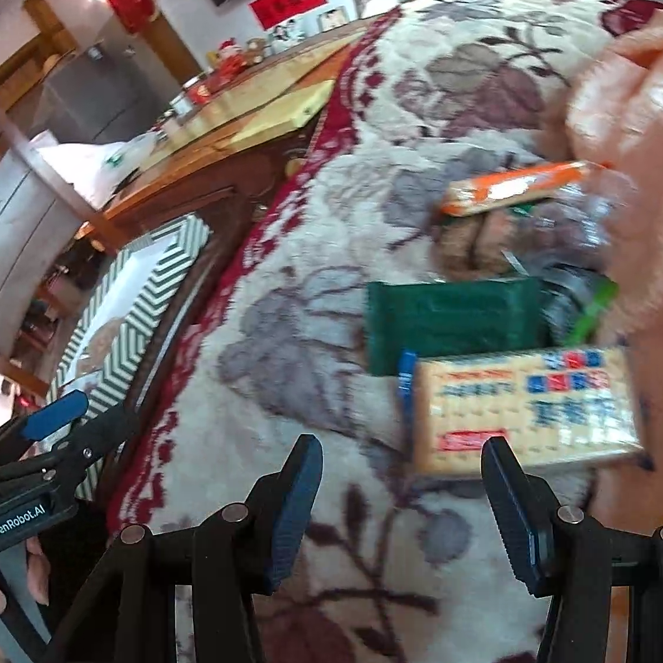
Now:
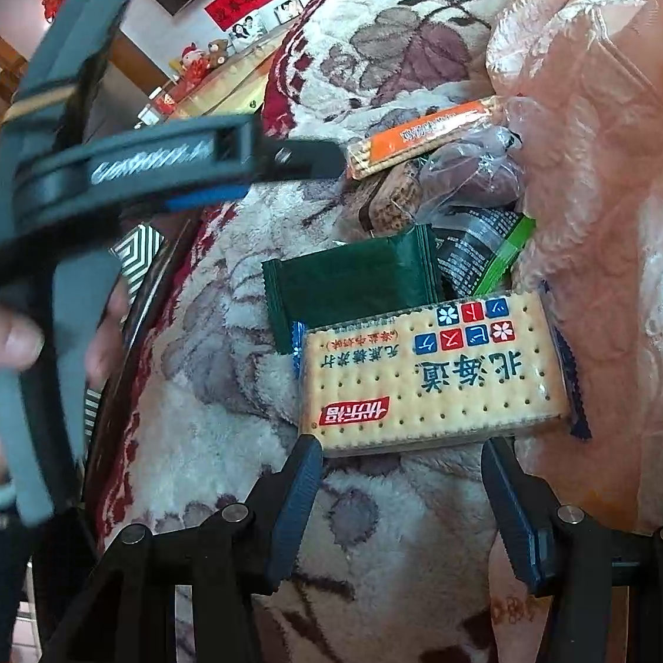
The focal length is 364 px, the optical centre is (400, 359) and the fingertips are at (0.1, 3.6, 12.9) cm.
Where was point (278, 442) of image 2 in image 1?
[367, 462]
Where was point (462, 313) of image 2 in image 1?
[567, 361]
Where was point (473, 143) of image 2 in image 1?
[573, 206]
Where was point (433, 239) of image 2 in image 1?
[539, 290]
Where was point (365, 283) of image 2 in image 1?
[477, 322]
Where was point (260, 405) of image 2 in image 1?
[349, 424]
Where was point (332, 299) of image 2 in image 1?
[439, 331]
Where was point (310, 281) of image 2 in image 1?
[420, 311]
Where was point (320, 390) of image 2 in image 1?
[438, 418]
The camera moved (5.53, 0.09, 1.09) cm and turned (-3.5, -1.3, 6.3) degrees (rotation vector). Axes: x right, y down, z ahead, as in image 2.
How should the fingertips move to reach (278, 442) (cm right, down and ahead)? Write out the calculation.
In image 1: (367, 462)
Lens distortion: small
Without the rotation = (367, 462) rotated by (3.5, 1.3, -6.3) degrees = (386, 441)
Shift in x = 386 - 278 = 108 px
Pixels from centre = 386 - 400 = -14 px
Depth = (focal length × move right - pixels from centre × move ahead) / shift = (364 × 5.53 - (-14) × 1.09) / 108 = (2012.92 - (-15.26)) / 108 = 2028.18 / 108 = 18.8 cm
Right of the camera ≈ -6.7 cm
Down from the camera ≈ 4.5 cm
From the fingertips = (right, down, depth) - fingertips = (-6.7, 4.5, 18.8) - (0.1, 3.6, 12.9) = (-6.8, 0.9, 5.9) cm
Would the fingertips close on that exact spot? no
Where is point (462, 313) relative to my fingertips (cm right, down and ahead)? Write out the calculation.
In image 1: (567, 361)
Lens distortion: too large to triangulate
Depth ≈ 14.5 cm
Right of the camera = (x - centre x) × depth / focal length = (462 - 400) × 14.5 / 364 = 2.5 cm
Down from the camera = (y - centre y) × depth / focal length = (313 - 359) × 14.5 / 364 = -1.8 cm
From the fingertips = (right, down, depth) - fingertips = (2.5, -1.8, 14.5) - (0.1, 3.6, 12.9) = (2.4, -5.4, 1.6) cm
Would the fingertips close on that exact spot? no
